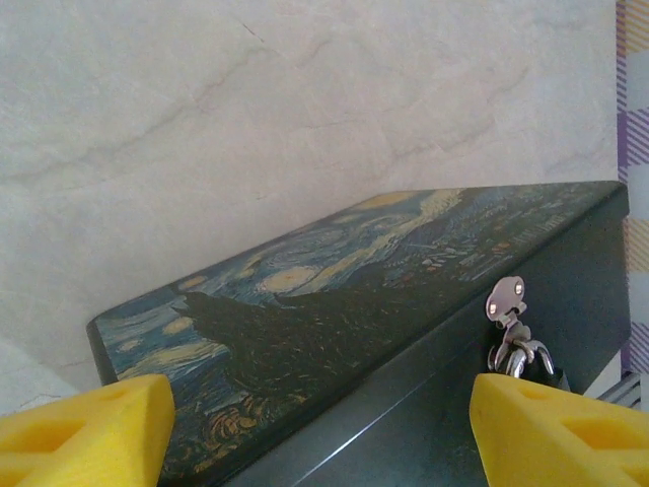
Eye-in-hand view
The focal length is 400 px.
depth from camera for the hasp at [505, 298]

about 0.135 m

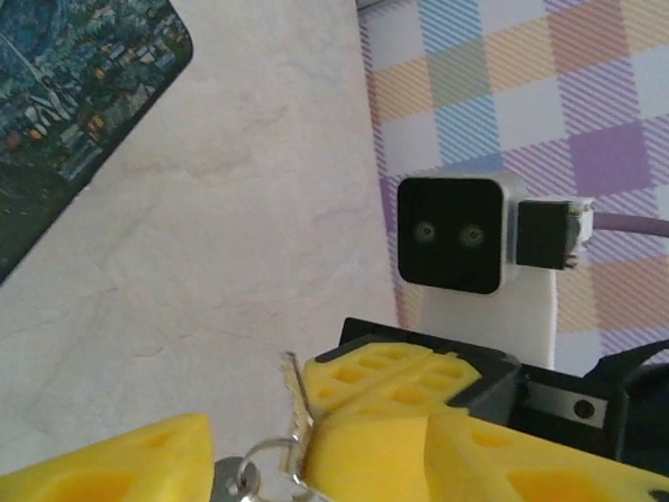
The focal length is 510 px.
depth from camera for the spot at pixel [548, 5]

about 0.723 m

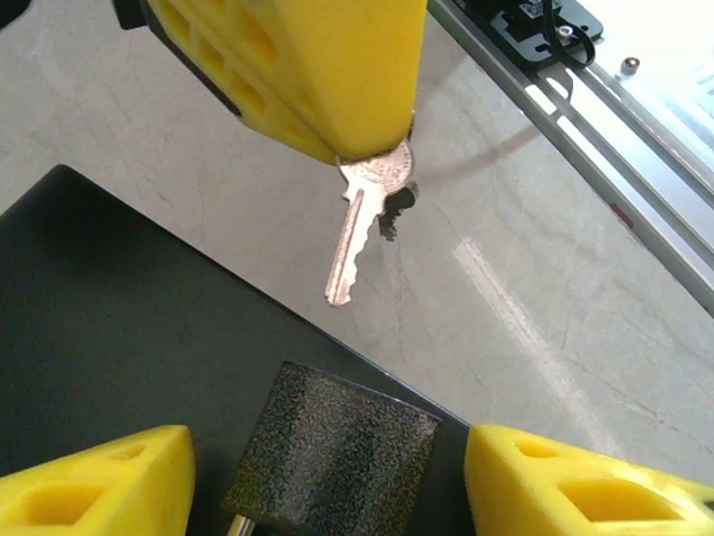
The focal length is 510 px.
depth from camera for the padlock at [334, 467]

about 0.089 m

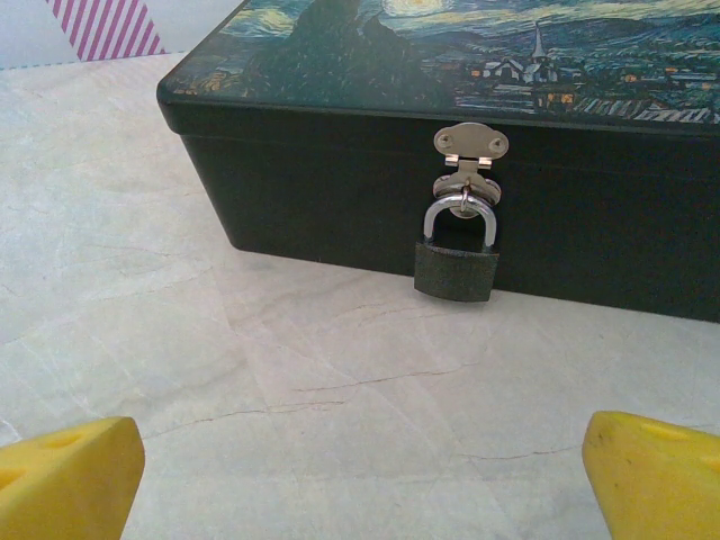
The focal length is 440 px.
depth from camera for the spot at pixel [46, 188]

about 0.281 m

